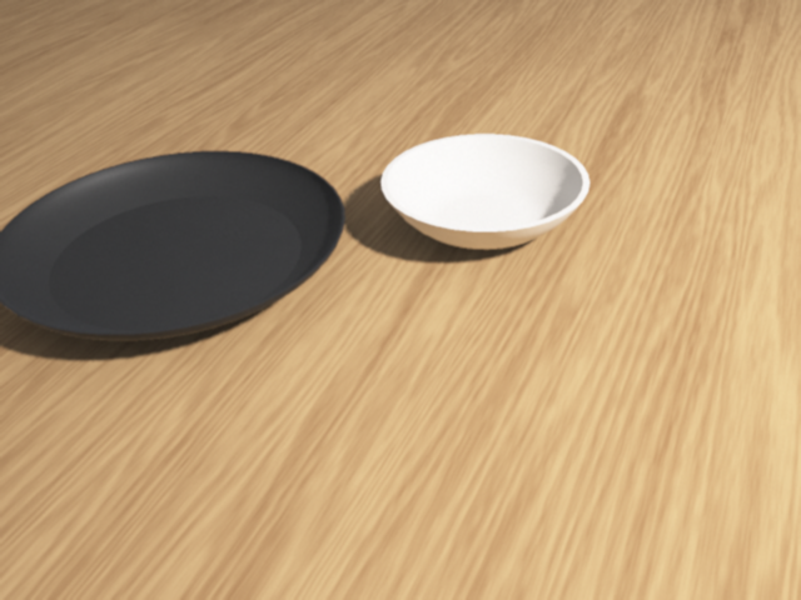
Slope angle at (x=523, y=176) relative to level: 43°
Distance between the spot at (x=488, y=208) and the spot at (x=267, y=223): 12.6 cm
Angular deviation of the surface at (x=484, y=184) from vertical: 60°
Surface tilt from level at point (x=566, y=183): 54°
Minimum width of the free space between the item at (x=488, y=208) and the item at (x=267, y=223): 2.2 cm
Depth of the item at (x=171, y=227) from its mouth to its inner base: 1.8 cm
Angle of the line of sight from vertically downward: 54°
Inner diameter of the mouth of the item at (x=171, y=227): 18.0 cm
